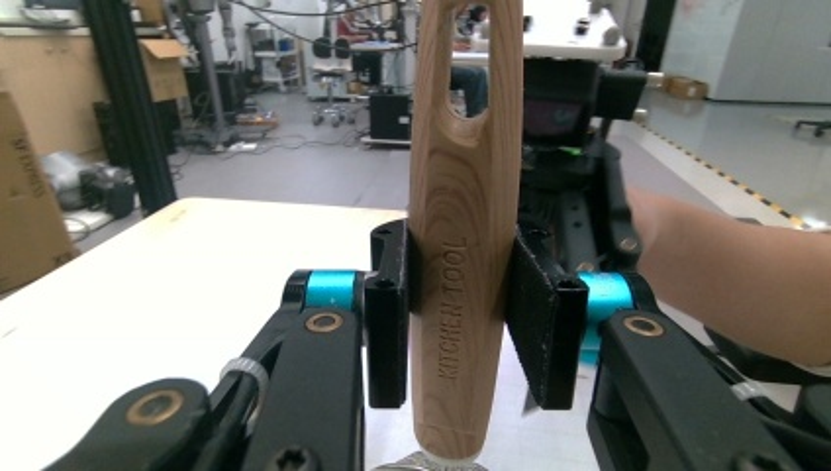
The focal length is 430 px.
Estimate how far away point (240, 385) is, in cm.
6.4
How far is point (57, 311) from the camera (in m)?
0.396
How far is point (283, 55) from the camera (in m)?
4.420
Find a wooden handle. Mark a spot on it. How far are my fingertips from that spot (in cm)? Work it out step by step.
Where the fingertips would meet: pixel (452, 263), depth ≈ 11.4 cm
Wooden handle: pixel (465, 150), depth ≈ 8.7 cm
Ahead = object depth - fingertip depth = 8.7 - 11.4 = -2.7 cm
Right of the fingertips ≈ 0.1 cm
Down from the fingertips ≈ -2.5 cm
Straight-line distance = √(ahead² + right² + down²) = √((-2.7)² + 0.1² + (-2.5)²) = 3.7 cm
